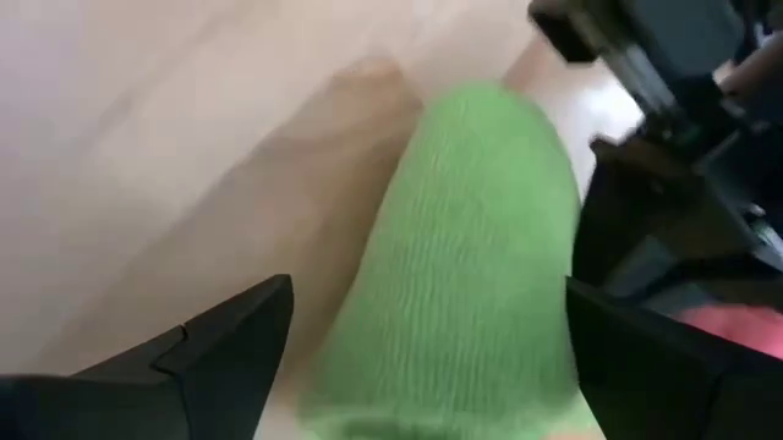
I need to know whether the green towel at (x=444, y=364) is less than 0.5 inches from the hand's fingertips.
No.
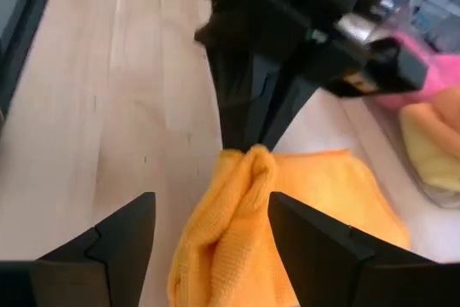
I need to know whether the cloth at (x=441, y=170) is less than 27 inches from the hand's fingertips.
Yes.
